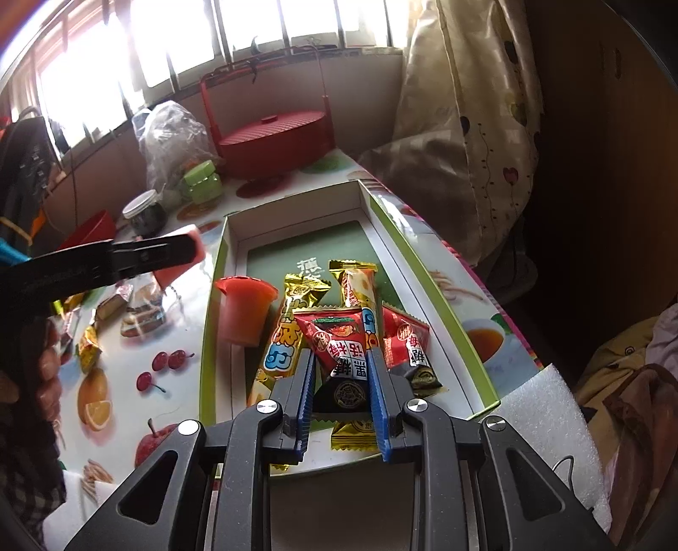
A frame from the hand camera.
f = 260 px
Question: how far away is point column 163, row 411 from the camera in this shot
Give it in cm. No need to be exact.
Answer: I'd say 15 centimeters.

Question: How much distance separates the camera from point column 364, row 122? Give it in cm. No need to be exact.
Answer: Close to 59 centimeters.

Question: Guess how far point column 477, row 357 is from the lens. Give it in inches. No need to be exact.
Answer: Looks like 4 inches.

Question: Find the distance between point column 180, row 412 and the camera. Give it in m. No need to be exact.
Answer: About 0.15 meters.

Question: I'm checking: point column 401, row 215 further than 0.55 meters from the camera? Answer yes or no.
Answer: No.

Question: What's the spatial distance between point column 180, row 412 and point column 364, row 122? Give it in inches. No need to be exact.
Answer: Roughly 28 inches.

